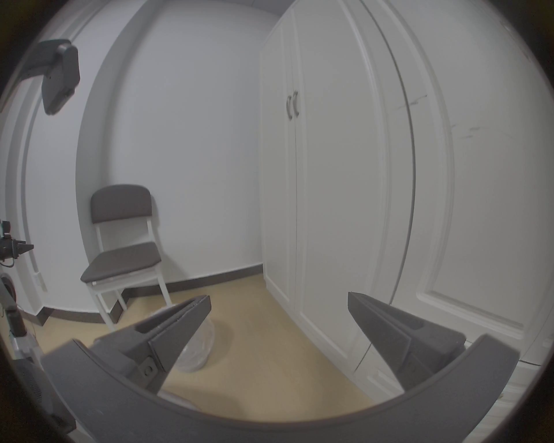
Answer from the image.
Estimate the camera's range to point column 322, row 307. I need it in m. That's 0.503 m.
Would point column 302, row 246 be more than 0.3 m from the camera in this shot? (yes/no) yes
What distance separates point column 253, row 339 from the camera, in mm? Maybe 633 mm.
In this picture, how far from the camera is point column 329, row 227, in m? Looks like 0.440 m.
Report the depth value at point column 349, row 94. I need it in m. About 0.291 m.
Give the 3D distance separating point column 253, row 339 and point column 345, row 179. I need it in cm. approx 81.3 cm
